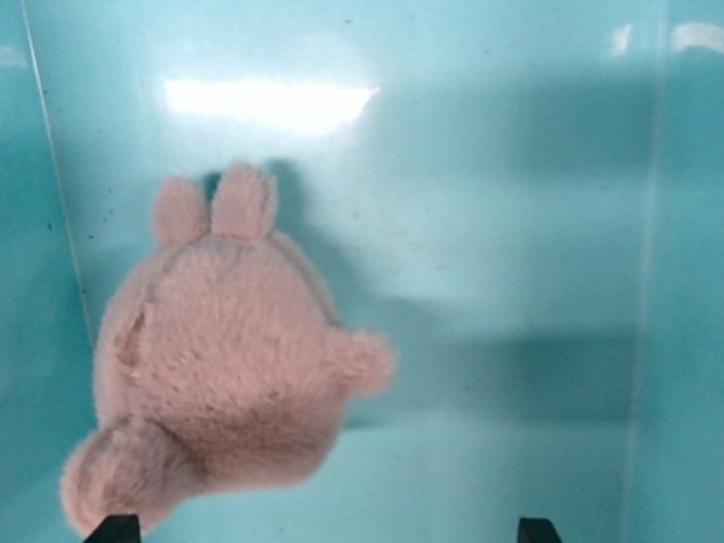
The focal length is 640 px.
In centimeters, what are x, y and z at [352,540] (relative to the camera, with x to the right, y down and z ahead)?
(-0.4, 11.8, 27.1)

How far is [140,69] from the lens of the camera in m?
0.230

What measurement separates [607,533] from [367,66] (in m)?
0.206

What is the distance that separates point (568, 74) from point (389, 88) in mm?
59

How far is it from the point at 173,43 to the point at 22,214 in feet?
0.263

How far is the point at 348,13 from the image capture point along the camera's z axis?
8.53 inches

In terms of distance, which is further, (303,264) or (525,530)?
(303,264)

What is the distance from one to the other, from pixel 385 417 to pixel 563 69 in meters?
0.143

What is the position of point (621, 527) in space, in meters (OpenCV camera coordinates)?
(0.106, 0.105, 0.253)

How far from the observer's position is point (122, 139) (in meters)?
0.237

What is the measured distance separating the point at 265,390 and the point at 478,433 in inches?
4.12

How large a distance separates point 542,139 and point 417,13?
0.192 feet

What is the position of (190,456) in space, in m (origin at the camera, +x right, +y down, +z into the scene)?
(-0.049, 0.053, 0.179)

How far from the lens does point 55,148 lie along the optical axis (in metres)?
0.241

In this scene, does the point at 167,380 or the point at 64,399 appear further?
the point at 64,399

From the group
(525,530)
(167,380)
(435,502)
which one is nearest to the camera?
(525,530)

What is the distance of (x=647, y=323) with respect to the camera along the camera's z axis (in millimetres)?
229

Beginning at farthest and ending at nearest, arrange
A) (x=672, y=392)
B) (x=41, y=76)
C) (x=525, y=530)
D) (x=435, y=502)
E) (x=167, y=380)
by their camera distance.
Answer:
1. (x=435, y=502)
2. (x=41, y=76)
3. (x=672, y=392)
4. (x=167, y=380)
5. (x=525, y=530)

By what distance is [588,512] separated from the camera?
25.3 cm

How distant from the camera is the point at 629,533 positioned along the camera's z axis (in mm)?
250

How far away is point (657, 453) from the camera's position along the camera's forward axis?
0.228 metres

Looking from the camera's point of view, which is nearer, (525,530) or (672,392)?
(525,530)

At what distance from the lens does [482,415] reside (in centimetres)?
24.8
